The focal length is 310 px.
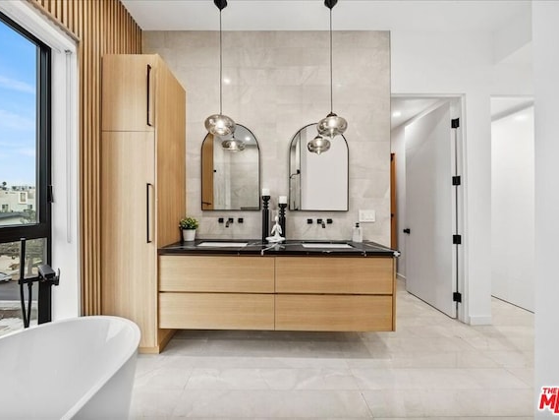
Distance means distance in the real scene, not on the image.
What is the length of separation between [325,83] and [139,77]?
5.66 ft

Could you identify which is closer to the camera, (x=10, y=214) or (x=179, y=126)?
(x=10, y=214)

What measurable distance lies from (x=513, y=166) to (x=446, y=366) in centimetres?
289

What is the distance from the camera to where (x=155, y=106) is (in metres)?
2.31

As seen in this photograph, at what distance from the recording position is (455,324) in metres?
3.11

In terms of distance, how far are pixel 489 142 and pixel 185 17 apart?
10.5ft

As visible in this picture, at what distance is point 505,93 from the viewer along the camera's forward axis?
10.4 feet

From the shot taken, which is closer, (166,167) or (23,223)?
(23,223)

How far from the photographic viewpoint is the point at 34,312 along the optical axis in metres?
2.02

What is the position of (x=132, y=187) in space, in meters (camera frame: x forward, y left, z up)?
(2.31, 1.13, 0.17)

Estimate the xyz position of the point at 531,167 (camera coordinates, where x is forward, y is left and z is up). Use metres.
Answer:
(3.64, -2.92, 0.49)

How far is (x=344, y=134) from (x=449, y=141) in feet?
3.82

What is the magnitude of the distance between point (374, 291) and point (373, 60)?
2.24 m

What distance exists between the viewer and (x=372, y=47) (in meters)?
3.08

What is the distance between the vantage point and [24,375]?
143 centimetres

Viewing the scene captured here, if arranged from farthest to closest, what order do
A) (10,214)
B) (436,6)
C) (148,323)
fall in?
(436,6) > (148,323) > (10,214)

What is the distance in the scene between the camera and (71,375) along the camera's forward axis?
158cm

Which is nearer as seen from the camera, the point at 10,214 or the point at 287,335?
the point at 10,214

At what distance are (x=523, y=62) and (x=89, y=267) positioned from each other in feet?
14.2

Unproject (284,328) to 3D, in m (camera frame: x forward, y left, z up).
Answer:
(2.34, -0.03, -0.90)

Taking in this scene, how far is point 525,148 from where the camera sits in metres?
3.73

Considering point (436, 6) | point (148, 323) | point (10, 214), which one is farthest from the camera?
point (436, 6)

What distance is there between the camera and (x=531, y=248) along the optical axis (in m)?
3.61
